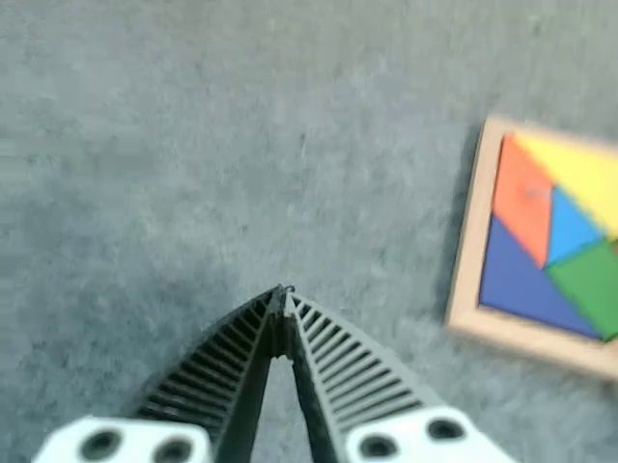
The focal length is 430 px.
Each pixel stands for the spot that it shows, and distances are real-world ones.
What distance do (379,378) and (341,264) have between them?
112mm

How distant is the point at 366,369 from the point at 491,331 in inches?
4.18

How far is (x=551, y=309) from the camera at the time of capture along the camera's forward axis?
0.593 feet

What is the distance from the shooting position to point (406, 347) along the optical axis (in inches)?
7.11

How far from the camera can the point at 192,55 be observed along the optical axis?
26.9 centimetres

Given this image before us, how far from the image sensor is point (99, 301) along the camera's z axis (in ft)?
0.616

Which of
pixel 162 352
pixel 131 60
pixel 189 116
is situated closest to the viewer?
pixel 162 352

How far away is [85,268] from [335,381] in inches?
5.93

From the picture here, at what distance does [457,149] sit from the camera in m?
0.235

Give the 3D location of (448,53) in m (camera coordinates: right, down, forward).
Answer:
(0.088, -0.112, 0.274)

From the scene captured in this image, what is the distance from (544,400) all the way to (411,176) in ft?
0.380

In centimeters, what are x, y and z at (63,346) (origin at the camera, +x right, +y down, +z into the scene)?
(-9.9, 4.7, 17.8)

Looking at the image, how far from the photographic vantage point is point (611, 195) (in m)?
0.209

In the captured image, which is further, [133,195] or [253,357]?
[133,195]

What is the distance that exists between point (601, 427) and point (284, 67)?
0.238 meters

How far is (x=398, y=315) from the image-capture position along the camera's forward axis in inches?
7.38

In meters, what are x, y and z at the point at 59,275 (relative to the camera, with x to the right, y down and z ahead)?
(-0.110, 0.019, 0.194)

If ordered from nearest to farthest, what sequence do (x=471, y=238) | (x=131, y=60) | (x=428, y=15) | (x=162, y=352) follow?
(x=162, y=352), (x=471, y=238), (x=131, y=60), (x=428, y=15)

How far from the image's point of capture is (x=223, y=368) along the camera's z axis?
0.312 ft

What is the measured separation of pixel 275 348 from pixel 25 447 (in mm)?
113

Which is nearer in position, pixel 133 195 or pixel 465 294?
pixel 465 294

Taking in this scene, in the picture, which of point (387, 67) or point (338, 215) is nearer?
point (338, 215)

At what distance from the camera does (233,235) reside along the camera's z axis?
0.205 metres
